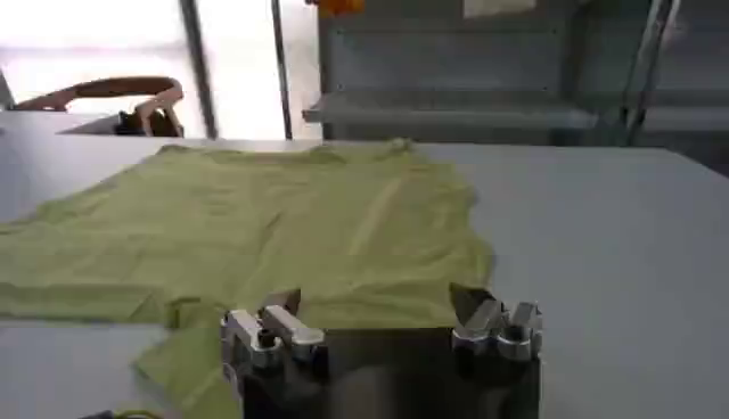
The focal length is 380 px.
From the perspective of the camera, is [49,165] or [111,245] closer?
[111,245]

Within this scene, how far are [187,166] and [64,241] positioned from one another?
0.226 metres

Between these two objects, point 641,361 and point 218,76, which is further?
point 218,76

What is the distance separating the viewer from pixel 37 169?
1.951 ft

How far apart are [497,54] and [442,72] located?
20.8 centimetres

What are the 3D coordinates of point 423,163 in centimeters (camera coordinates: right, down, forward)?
(8.4, -8.3, 58.5)

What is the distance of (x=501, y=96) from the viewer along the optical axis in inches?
53.81

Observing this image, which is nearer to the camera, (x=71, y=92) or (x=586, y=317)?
(x=586, y=317)

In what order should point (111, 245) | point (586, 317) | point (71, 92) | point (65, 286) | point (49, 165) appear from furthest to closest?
point (71, 92)
point (49, 165)
point (111, 245)
point (65, 286)
point (586, 317)

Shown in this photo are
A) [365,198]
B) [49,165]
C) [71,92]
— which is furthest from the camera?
[71,92]

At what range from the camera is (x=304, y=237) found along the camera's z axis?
15.33 inches

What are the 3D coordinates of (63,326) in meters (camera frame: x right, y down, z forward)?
(-0.232, 0.083, 0.283)

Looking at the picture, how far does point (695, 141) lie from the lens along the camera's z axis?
1384 millimetres

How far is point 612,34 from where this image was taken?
1217 mm

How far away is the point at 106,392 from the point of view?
0.232 meters

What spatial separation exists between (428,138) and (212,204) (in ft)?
3.969

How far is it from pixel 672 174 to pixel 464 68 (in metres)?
1.045

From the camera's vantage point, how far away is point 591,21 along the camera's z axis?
4.086 ft

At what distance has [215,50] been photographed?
5.892 ft

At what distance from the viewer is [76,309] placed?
29.7 centimetres

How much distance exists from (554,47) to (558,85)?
140mm

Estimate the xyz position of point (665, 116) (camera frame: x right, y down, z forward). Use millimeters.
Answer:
(856, -288, 1075)

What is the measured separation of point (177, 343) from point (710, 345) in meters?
0.367
